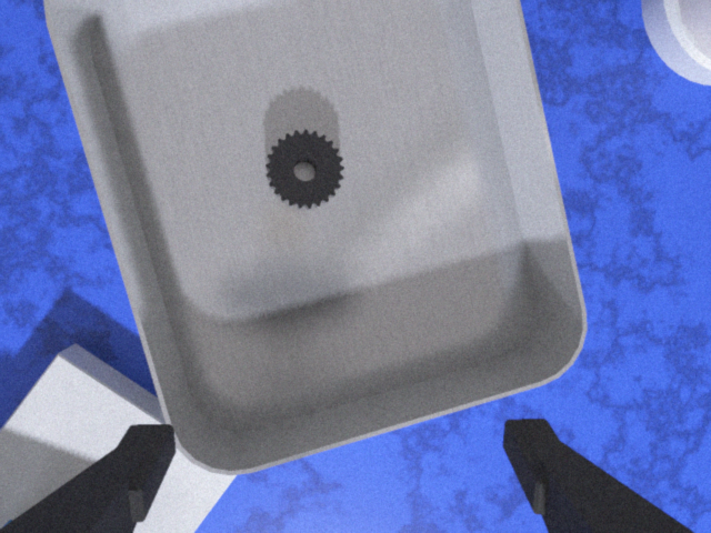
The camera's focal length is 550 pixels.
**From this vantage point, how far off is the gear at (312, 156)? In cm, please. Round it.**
26

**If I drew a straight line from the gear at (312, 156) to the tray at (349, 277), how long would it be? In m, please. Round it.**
0.06

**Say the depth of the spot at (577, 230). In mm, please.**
302

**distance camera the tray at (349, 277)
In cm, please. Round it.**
28

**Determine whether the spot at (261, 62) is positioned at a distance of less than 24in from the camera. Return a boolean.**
True

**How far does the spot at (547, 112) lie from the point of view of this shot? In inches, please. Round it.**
12

